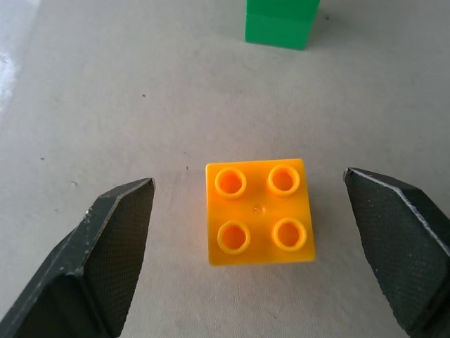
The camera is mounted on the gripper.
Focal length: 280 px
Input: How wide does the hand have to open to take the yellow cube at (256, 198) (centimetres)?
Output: That'd be about 3 centimetres.
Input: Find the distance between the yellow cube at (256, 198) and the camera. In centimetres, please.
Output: That's 9 centimetres.
